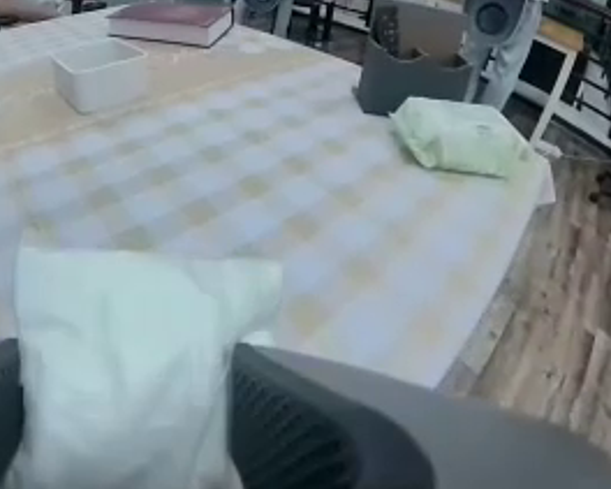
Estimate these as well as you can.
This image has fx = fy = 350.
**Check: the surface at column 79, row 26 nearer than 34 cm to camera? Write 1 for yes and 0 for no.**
0

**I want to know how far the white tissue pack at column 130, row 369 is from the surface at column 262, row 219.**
~27.4 cm.

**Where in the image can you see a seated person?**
Seated person not visible.

